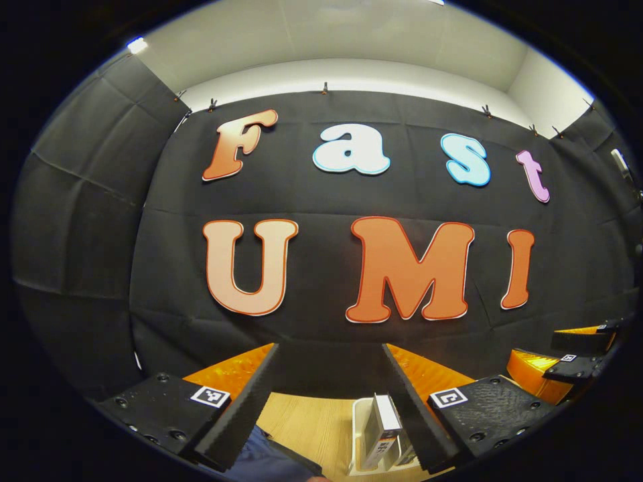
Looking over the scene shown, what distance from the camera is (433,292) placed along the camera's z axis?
1.687ft

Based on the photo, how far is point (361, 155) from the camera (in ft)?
1.95

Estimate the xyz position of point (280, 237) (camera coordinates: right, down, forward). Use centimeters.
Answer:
(-11.4, -1.2, 58.5)

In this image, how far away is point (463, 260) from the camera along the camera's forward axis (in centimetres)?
51.4

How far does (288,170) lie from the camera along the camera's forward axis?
0.61 metres

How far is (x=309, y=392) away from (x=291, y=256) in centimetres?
54.0

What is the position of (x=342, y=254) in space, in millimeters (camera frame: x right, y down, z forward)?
(55, 39, 560)

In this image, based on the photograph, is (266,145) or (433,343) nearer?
(433,343)

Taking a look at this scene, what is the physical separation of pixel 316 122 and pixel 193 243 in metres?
0.61

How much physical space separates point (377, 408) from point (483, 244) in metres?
0.58

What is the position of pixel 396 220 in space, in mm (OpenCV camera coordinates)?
(200, -64, 550)

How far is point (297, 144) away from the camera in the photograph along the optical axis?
2.042 ft

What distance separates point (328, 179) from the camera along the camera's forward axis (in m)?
0.59

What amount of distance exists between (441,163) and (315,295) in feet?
1.96

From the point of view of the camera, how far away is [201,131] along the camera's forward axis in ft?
2.23

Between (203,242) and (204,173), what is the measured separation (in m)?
0.28

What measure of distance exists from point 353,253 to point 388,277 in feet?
0.39

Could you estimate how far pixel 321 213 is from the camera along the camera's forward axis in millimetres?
582

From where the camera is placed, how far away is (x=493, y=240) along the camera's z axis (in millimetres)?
512
